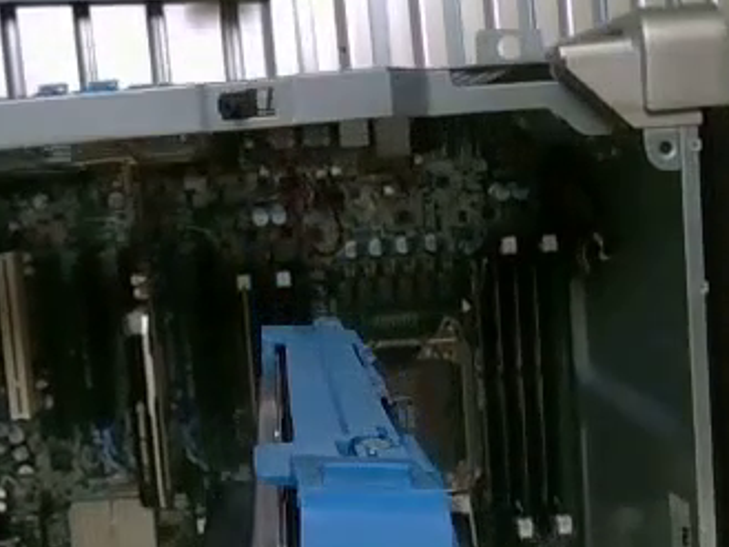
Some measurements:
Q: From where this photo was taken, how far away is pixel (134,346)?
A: About 383 mm.
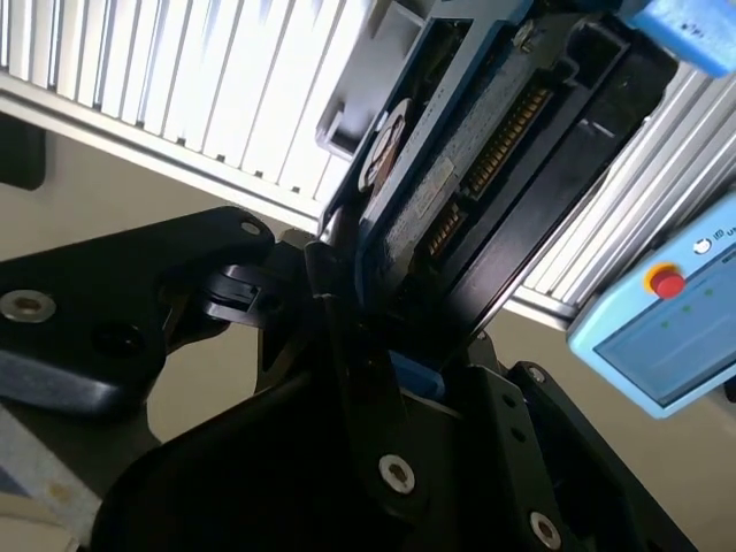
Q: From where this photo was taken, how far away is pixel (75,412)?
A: About 63 mm.
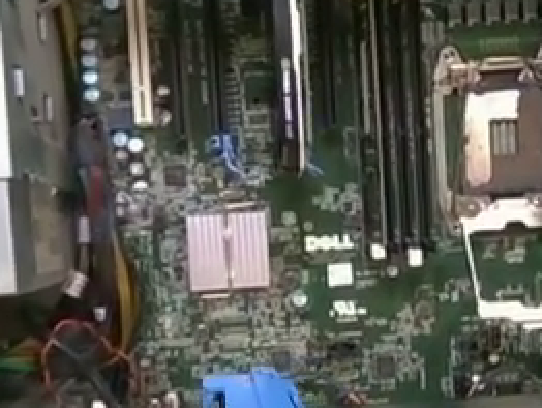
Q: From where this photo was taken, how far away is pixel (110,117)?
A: About 452 mm.
